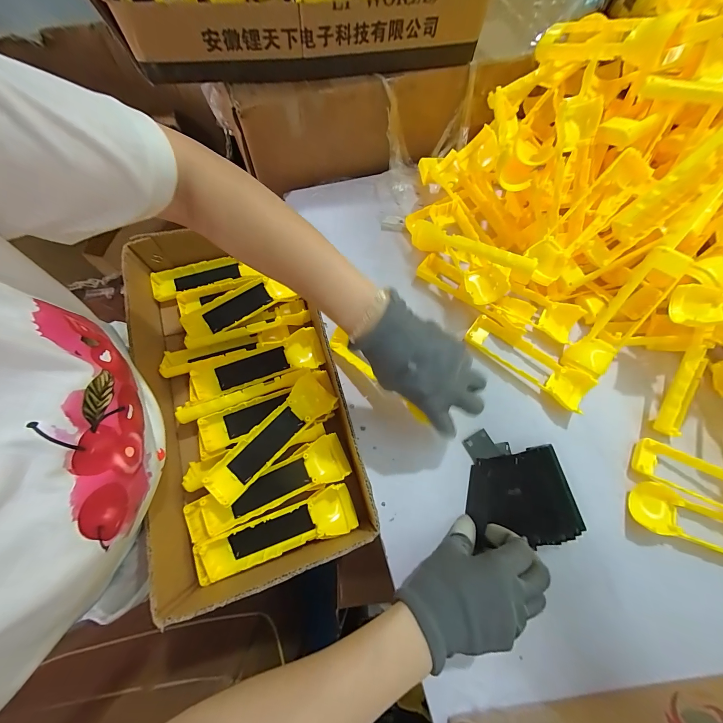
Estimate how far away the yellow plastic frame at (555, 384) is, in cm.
39.6
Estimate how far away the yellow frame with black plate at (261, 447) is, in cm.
35.6
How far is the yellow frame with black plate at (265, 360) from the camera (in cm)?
39.5
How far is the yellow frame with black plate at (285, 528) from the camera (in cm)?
33.6
